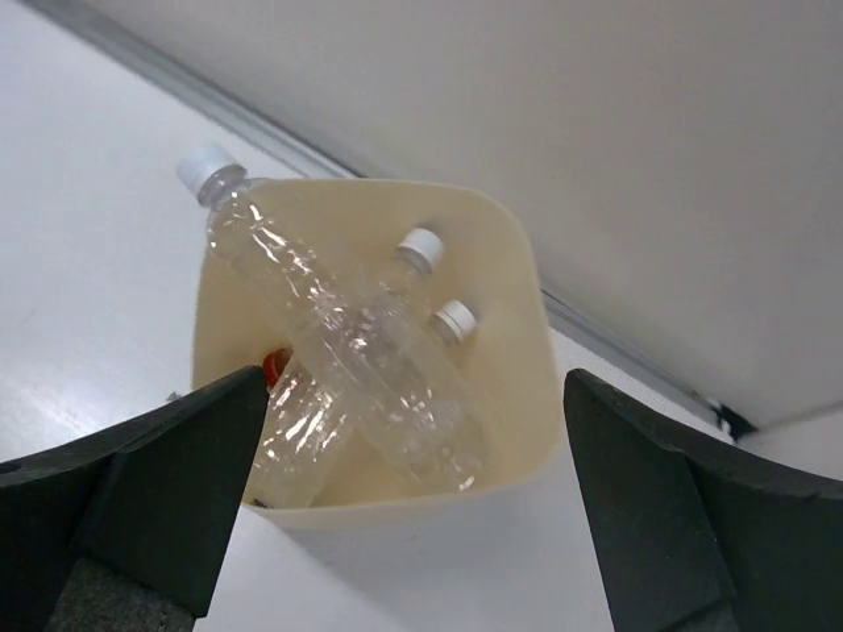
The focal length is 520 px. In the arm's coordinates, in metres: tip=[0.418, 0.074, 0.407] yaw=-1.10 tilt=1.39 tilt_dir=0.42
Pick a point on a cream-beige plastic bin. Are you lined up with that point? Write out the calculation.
Cream-beige plastic bin: at (523, 270)
Going straight down, the gripper lands at: (332, 531)
Error right in the picture ~ 0.098 m
Error up in the picture ~ 0.137 m
Picture right, in the arm's axes = (cos(yaw), sin(yaw)) = (cos(-1.10), sin(-1.10)) = (0.454, -0.891)
Picture up, in the arm's axes = (-sin(yaw), cos(yaw)) = (0.891, 0.454)
Move = error right * picture right + error up * picture up = 0.098 * (0.454, -0.891) + 0.137 * (0.891, 0.454) = (0.167, -0.025) m
Target = tip + move = (0.418, 0.074) + (0.167, -0.025) = (0.585, 0.049) m
Distance to move = sqrt(0.167**2 + (-0.025)**2) = 0.169 m
Lined up (within 0.02 m)? 0.169 >= 0.02, so no
